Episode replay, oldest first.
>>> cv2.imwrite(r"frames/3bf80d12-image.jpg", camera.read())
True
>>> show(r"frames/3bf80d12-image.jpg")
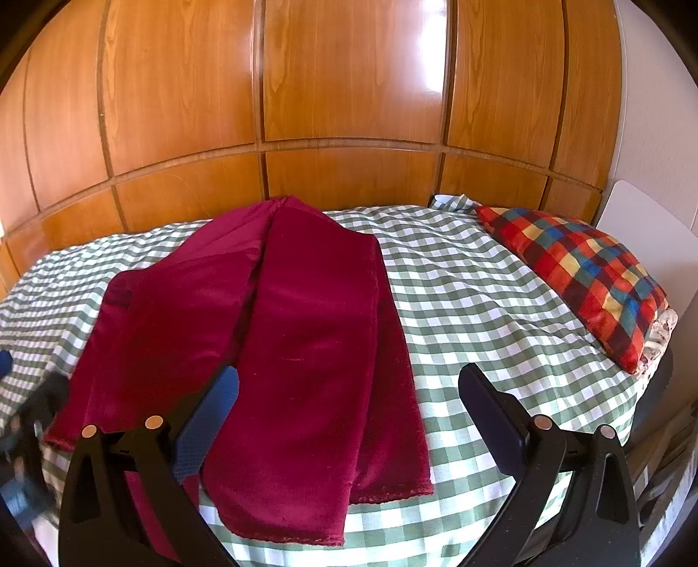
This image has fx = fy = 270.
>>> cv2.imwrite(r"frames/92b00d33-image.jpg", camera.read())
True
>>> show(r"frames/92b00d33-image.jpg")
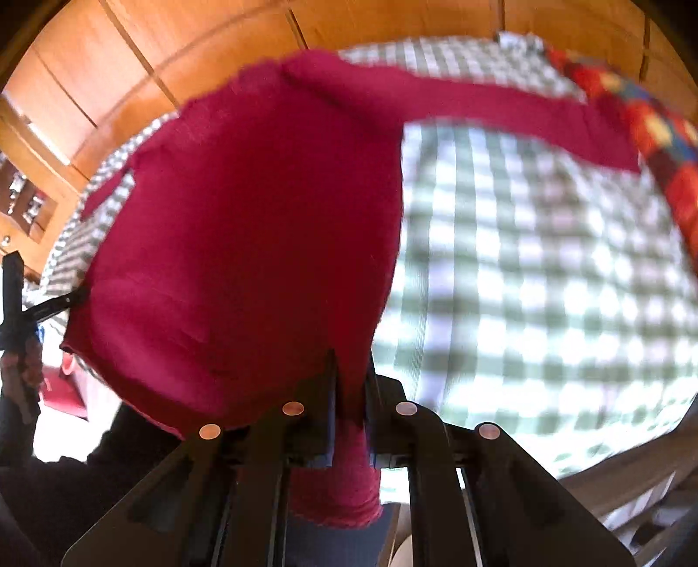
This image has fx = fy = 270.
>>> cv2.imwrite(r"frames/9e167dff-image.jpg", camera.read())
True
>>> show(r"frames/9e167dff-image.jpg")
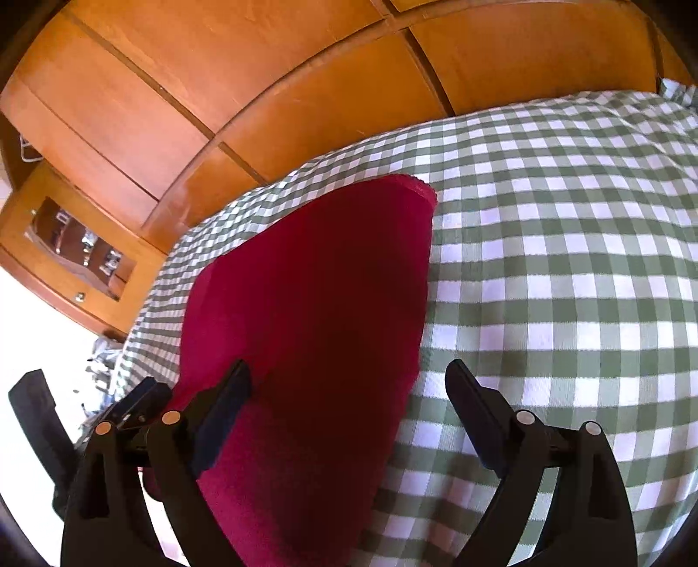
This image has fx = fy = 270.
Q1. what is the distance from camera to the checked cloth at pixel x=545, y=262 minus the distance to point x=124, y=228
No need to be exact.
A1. -68 centimetres.

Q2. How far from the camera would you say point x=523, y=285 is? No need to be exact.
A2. 14 centimetres.

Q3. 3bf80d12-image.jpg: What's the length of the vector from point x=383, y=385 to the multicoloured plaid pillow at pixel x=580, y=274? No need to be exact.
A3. 36 centimetres.

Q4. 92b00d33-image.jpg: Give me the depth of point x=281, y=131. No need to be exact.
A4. 22 centimetres.

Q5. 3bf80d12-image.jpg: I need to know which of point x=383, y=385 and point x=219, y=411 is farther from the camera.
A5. Point x=383, y=385.

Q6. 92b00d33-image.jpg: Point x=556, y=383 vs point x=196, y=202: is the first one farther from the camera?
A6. No.

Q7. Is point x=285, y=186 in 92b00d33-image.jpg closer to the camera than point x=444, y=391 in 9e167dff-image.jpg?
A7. No.

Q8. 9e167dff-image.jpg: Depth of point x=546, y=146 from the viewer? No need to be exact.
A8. 17 centimetres.

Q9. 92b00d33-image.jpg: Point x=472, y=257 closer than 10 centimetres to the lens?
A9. No.

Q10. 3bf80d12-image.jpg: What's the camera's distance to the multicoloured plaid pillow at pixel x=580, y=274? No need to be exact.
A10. 31 centimetres.

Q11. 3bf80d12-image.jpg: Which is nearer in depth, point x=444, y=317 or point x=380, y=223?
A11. Point x=444, y=317.

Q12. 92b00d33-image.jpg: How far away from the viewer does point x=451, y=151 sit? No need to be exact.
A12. 20 centimetres.

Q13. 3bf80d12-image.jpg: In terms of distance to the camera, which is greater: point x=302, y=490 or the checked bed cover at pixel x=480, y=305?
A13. The checked bed cover at pixel x=480, y=305.

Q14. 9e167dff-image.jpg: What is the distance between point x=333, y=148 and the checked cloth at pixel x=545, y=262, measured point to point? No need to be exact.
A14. 42 centimetres.

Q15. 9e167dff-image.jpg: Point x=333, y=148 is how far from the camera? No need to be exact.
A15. 44 centimetres.

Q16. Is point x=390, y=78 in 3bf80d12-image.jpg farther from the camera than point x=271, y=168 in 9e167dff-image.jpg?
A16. No.

